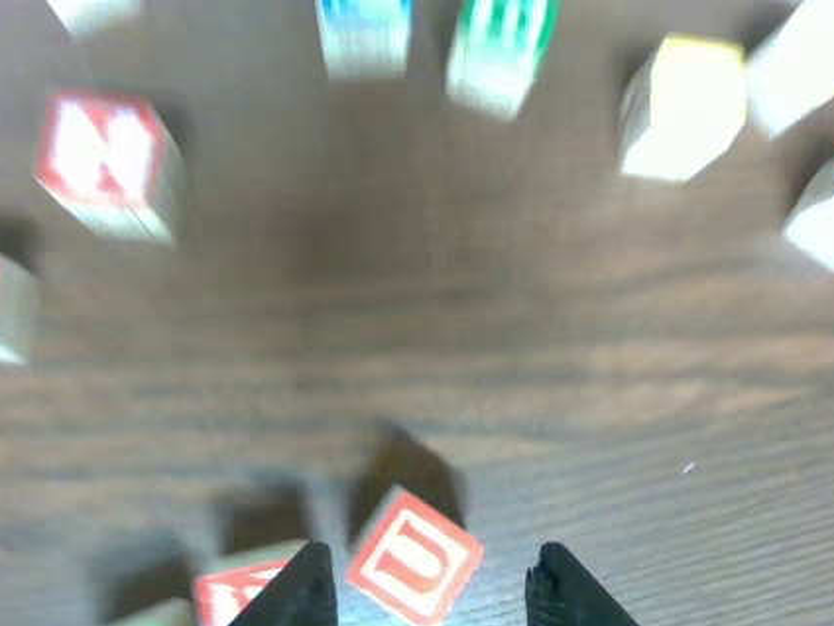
gripper to the red-rimmed cube at (111, 160): go left or go right? Answer: left
my fingertips and the block at (419, 558), less than 6.1 cm apart? Answer yes or no. Answer: no
